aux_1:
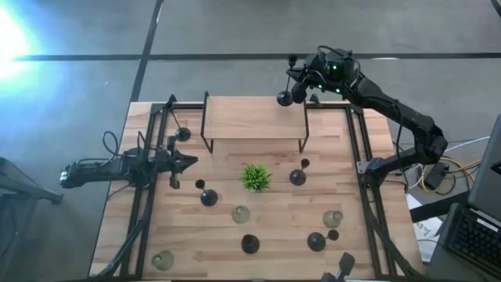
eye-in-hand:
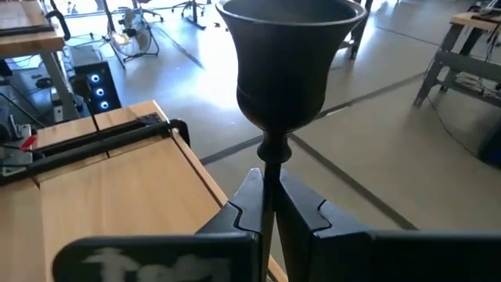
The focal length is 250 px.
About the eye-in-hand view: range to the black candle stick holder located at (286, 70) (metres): 0.07
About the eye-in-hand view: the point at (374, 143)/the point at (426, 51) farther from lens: point at (426, 51)
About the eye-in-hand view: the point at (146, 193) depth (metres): 0.35
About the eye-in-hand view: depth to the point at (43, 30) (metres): 1.32
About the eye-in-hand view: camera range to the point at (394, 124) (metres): 2.26
